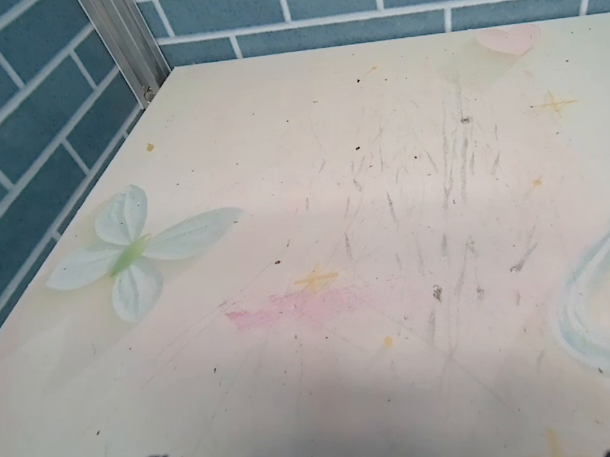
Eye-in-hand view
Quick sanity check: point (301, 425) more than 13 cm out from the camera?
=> yes
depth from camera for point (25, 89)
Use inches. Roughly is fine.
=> Its depth is about 15 in.
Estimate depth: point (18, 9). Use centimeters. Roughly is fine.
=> The depth is 37 cm.
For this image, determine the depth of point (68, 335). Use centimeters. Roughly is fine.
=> That's 28 cm.
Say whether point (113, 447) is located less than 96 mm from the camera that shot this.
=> no
